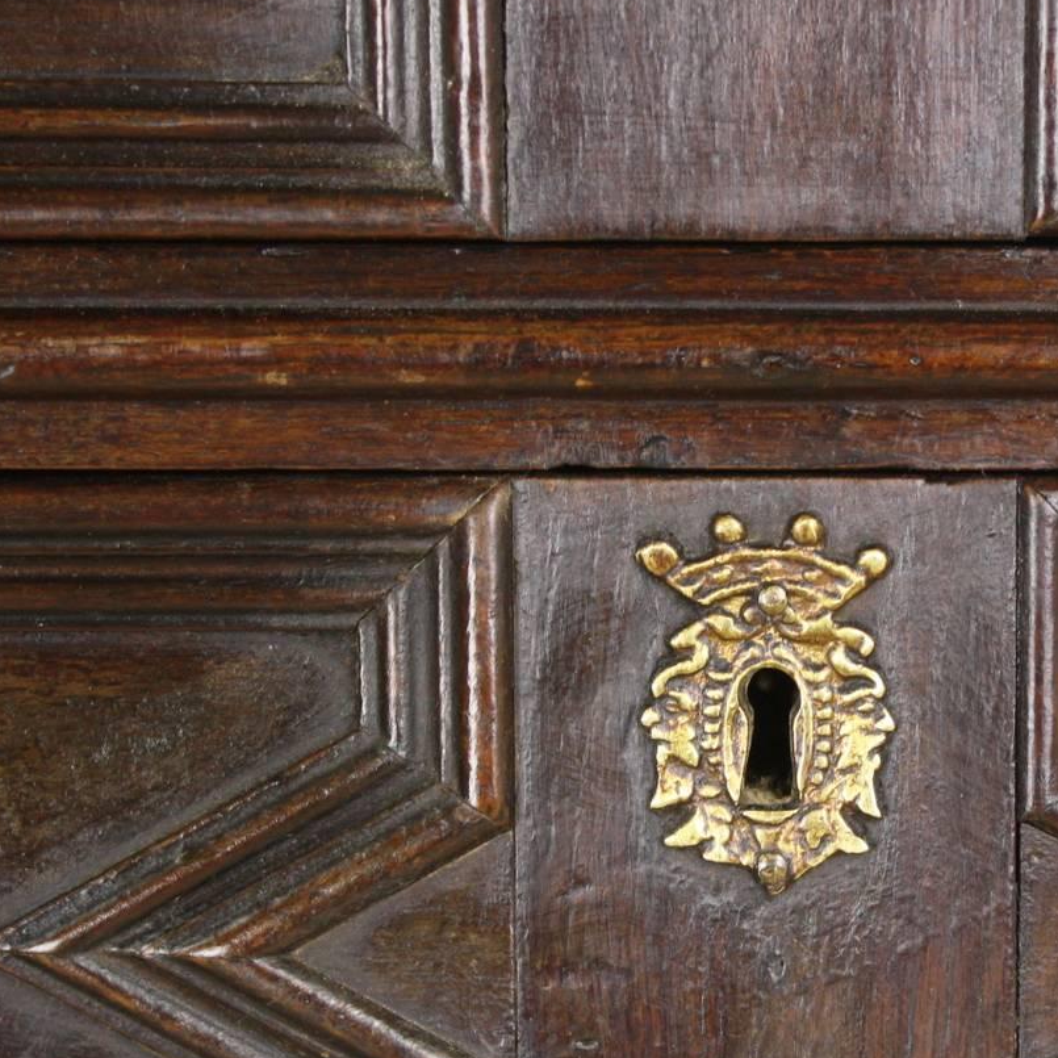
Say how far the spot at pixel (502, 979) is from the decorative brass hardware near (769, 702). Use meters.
Best guess: 0.079 m.
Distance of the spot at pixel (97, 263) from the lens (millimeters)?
It's roughly 487 mm from the lens.
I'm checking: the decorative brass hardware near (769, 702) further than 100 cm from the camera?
no
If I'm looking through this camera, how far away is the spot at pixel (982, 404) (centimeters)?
I'd estimate 49.0 cm.
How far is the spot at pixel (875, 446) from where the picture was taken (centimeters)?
Roughly 49.1 cm.
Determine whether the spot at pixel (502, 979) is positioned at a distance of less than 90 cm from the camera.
yes
